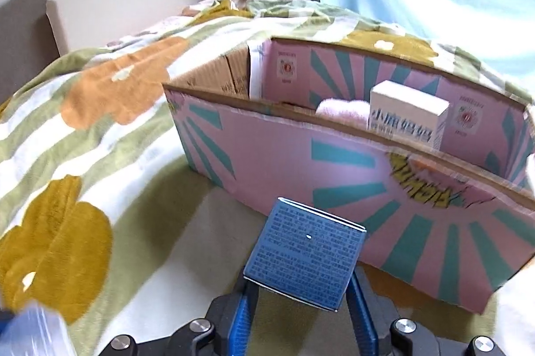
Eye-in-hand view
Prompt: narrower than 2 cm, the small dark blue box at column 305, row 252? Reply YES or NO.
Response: NO.

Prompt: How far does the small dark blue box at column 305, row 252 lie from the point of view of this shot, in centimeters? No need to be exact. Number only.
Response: 10

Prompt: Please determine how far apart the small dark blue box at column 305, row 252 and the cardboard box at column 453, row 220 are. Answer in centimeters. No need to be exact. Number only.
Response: 9

